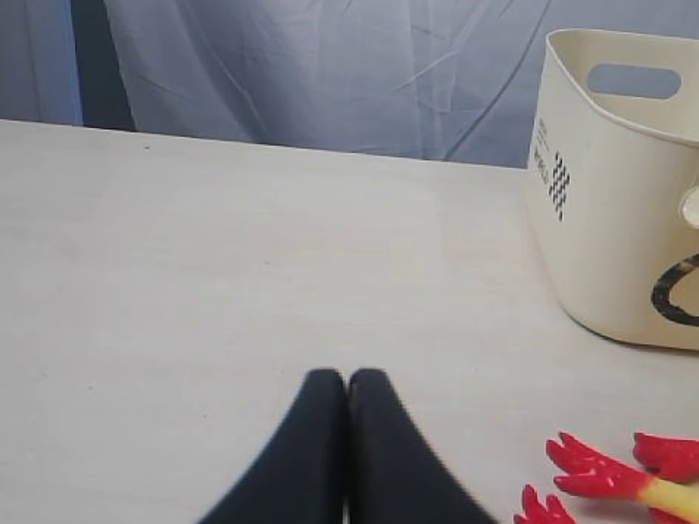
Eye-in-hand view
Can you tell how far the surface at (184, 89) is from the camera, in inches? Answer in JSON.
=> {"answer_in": 36.8}
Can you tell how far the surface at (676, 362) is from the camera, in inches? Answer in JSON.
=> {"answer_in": 18.2}
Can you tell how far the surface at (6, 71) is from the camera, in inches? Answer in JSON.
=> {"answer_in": 40.7}
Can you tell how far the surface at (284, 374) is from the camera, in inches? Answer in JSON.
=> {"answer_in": 16.3}
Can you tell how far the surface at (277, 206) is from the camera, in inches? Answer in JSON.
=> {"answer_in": 23.1}
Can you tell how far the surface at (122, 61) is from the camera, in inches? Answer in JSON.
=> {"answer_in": 36.9}
